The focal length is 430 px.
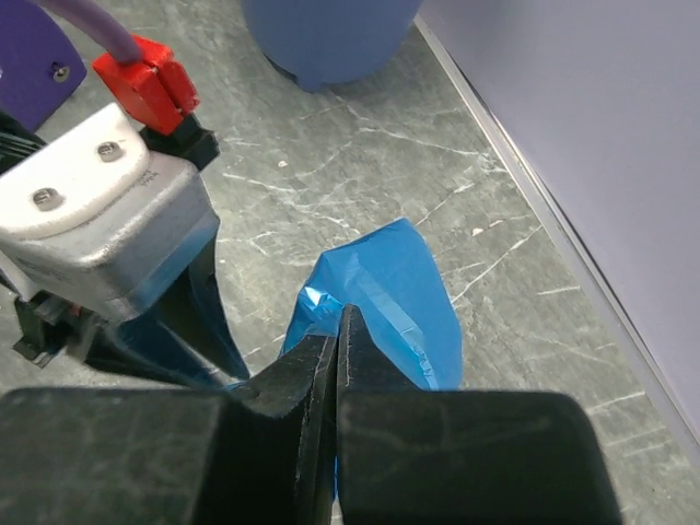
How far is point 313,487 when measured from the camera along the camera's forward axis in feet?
0.216

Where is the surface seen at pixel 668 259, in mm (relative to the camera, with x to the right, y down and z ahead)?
(348, 0, 477)

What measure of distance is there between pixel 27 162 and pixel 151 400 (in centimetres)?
11.3

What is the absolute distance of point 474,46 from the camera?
58.2 centimetres

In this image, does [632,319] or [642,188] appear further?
[632,319]

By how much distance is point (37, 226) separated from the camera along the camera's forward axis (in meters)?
0.108

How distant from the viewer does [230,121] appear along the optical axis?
50.7 cm

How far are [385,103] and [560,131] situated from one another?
0.727ft

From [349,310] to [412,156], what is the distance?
1.461ft

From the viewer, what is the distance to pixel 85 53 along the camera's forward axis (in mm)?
492

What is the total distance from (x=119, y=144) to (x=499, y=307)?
0.474 meters

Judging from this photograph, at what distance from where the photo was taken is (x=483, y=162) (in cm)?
57.1

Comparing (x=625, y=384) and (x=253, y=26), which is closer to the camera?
(x=253, y=26)

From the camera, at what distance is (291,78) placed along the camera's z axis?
541mm

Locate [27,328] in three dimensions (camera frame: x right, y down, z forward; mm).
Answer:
(-142, 29, 183)

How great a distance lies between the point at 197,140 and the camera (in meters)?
0.125

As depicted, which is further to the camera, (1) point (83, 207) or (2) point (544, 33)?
(2) point (544, 33)

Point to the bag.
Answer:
(385, 282)
